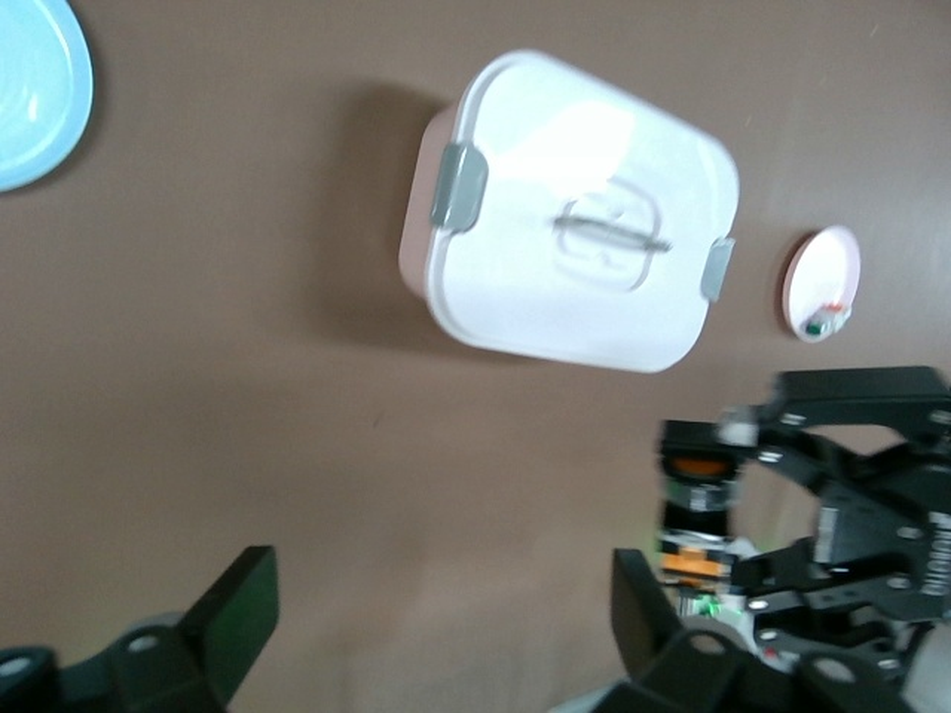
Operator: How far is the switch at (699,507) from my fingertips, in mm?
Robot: My estimate: 145 mm.
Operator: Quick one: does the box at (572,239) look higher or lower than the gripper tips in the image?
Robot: In the image, the box at (572,239) appears higher than the gripper tips.
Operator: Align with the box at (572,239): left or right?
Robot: Right, judging by the image.
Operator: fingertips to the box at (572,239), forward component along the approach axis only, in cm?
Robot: Roughly 35.3 cm ahead of the tips.
